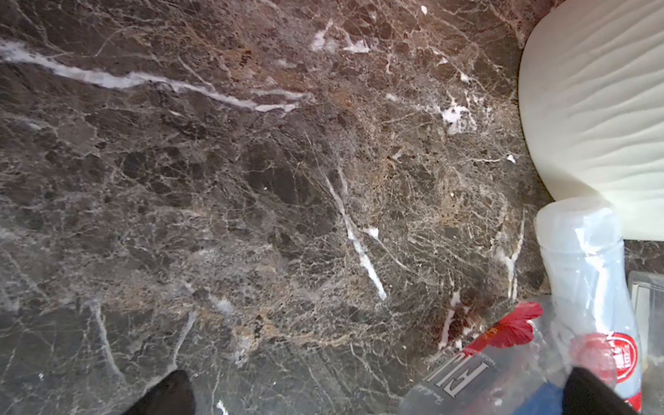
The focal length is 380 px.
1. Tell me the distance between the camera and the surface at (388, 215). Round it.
0.26 metres
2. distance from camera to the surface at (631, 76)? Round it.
0.21 metres
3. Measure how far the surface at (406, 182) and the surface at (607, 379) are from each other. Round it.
0.19 metres
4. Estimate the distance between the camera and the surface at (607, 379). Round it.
0.25 metres
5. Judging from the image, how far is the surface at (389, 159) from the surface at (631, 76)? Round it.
0.16 metres
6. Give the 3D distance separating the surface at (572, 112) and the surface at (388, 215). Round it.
0.16 metres
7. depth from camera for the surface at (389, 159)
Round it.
0.27 metres
